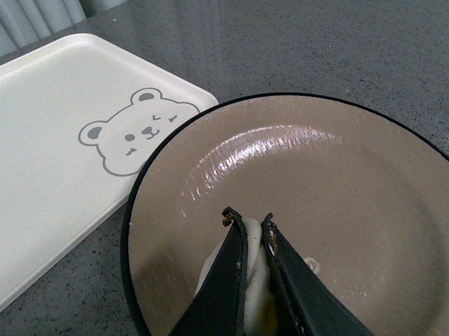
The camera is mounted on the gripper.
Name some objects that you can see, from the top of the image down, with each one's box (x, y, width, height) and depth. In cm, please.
white bear tray: [0, 34, 217, 277]; 30.2 cm
beige plate: [122, 94, 327, 242]; 19.8 cm

